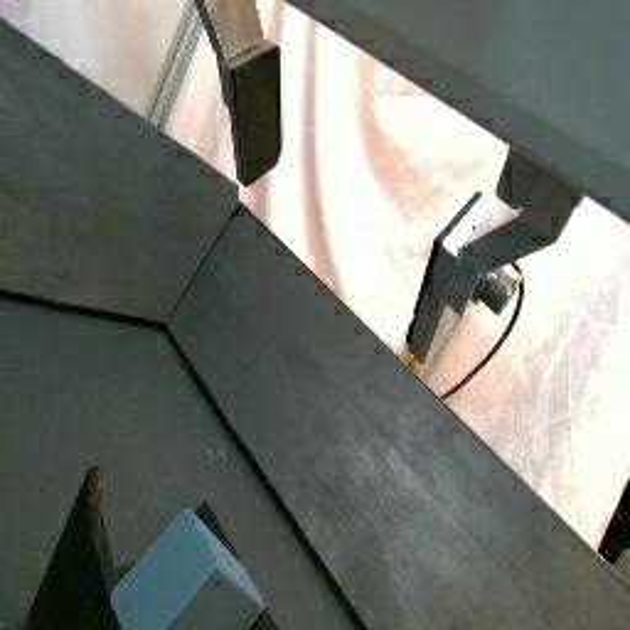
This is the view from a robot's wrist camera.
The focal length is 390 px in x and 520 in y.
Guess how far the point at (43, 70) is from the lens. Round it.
about 16 inches
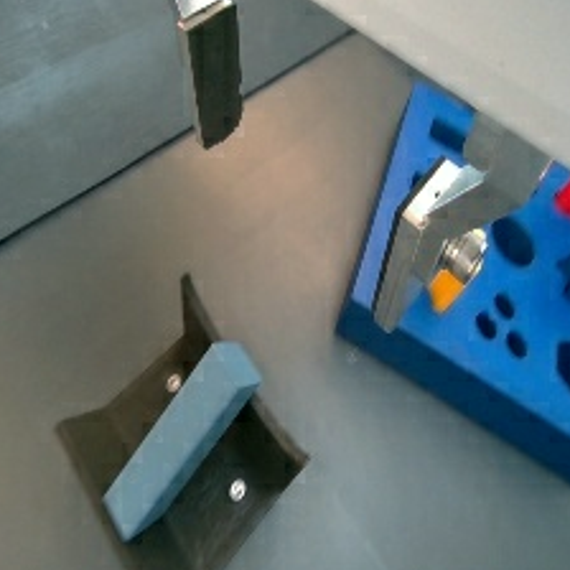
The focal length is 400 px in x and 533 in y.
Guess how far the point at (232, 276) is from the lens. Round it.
about 14 inches
